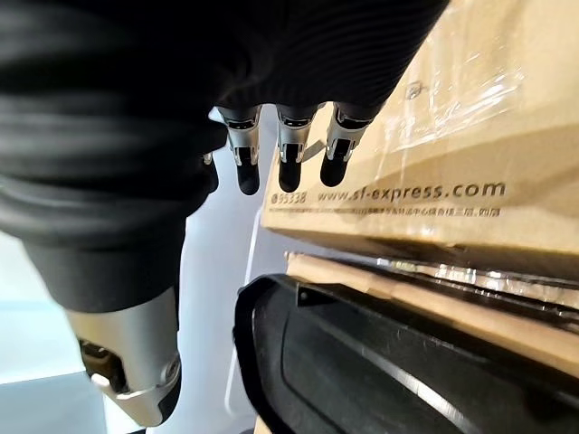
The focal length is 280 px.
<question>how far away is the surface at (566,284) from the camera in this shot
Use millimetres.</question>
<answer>142 millimetres</answer>
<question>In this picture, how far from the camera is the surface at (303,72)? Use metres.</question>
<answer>0.070 metres</answer>
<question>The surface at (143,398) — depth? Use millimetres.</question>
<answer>78 millimetres</answer>
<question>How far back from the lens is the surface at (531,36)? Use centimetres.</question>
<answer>11.0 centimetres</answer>
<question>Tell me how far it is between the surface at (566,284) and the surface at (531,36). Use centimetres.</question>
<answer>11.8 centimetres</answer>
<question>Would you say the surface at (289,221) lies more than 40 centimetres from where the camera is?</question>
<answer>no</answer>
